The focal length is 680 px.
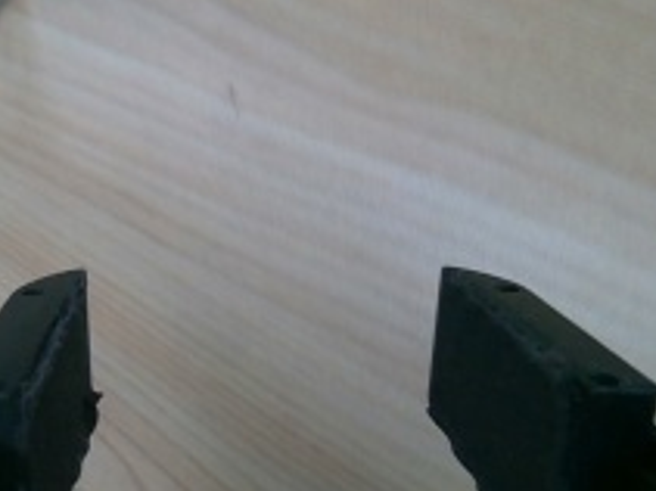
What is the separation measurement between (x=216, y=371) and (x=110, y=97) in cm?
8.3

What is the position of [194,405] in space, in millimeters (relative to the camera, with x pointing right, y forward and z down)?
(-32, 156, 38)

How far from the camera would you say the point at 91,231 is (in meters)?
0.169

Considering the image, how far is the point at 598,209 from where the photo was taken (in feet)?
0.597

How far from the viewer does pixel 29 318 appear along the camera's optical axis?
3.21 inches

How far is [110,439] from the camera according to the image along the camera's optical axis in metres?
0.151

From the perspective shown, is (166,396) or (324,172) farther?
(324,172)

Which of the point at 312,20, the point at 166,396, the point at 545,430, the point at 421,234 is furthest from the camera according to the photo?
the point at 312,20

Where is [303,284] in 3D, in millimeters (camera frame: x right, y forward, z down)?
(-7, 169, 10)

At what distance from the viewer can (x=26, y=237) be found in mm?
167

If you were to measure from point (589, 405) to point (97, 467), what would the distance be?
11.3cm

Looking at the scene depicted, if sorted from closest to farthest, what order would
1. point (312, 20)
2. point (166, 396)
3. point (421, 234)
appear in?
point (166, 396) < point (421, 234) < point (312, 20)

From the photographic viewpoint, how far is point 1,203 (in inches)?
6.71

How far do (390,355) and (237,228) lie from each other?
0.049 metres

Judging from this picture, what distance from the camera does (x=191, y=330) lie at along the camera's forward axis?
6.39 inches

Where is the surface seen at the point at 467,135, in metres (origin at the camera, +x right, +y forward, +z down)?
(0.035, 0.187, -0.029)

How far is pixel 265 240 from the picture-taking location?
17.2 centimetres

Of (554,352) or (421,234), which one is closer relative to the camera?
(554,352)

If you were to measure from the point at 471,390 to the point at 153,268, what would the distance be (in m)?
0.096

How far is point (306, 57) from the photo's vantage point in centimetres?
19.3

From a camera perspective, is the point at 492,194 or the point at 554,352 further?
the point at 492,194

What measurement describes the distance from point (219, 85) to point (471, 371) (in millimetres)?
121

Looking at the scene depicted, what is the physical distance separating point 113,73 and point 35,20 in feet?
0.106
